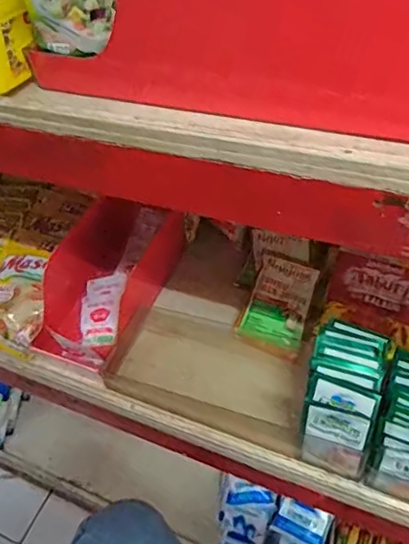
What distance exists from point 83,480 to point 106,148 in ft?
2.713

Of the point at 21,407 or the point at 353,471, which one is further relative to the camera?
the point at 21,407

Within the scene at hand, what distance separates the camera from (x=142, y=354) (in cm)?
71.1

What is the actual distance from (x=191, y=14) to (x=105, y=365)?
0.454 meters

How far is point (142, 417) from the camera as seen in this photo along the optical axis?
66.0cm

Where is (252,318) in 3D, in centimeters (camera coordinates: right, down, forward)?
(6.0, 5.8, 71.1)

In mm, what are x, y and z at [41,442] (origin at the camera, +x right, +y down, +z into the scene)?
(-318, 331, 1091)

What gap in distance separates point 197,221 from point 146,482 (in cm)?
49.6

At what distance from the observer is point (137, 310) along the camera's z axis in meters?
0.711

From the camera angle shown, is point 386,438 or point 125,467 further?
point 125,467

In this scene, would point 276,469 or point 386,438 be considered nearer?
point 386,438

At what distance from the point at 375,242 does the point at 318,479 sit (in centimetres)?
34.8

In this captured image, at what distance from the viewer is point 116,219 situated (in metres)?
0.807

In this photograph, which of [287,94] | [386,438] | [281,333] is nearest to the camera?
[287,94]

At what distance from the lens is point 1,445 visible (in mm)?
1079

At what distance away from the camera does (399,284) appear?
0.713 metres

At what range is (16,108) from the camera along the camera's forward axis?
1.204 ft

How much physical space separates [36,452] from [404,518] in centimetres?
73.1

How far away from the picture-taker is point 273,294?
72.0 centimetres

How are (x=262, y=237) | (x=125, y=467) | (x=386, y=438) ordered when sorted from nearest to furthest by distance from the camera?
(x=386, y=438) < (x=262, y=237) < (x=125, y=467)

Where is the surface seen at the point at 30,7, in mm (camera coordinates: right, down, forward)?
(-116, -177, 346)

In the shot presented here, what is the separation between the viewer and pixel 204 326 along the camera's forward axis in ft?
2.409

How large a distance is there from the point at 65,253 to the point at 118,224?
11.9 centimetres
